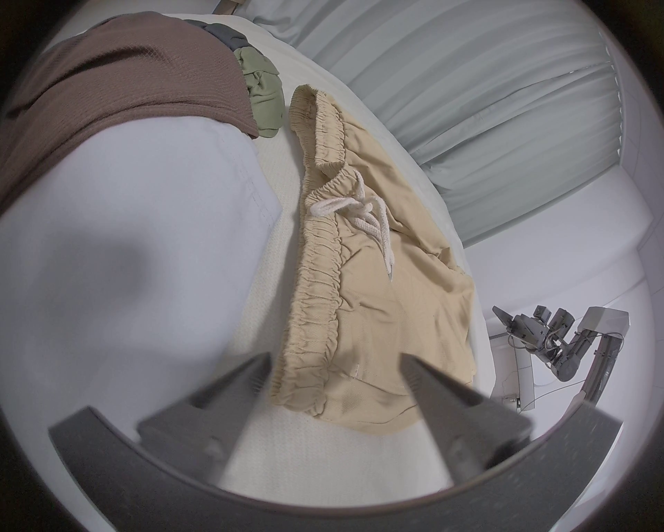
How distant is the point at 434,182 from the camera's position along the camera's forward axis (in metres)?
1.209

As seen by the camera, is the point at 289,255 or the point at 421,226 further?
the point at 421,226

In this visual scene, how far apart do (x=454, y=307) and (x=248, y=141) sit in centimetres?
42.3

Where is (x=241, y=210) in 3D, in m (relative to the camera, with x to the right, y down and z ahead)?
(-0.046, -0.029, 0.084)

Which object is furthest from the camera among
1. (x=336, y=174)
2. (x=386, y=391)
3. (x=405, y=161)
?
(x=405, y=161)

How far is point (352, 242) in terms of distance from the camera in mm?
137

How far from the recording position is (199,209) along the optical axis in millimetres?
60

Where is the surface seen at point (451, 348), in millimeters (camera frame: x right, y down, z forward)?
(173, 119, 217)

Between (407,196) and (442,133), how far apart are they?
124.9 cm

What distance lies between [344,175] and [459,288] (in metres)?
0.332

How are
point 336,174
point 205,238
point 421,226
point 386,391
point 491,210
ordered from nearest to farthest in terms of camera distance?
point 205,238 → point 386,391 → point 336,174 → point 421,226 → point 491,210

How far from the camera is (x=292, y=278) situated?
0.378 feet

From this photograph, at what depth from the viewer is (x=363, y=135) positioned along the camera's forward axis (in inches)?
6.09

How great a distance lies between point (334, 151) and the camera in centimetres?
14.5

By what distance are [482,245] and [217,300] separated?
2407 millimetres

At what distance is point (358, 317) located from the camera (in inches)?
4.66

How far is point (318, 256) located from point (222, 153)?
8.0 centimetres

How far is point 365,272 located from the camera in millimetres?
138

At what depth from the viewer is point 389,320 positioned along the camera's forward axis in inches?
5.88

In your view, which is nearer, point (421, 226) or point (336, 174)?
point (336, 174)

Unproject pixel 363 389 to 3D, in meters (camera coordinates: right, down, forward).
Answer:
(0.019, 0.075, 0.096)

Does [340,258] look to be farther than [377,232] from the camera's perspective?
No
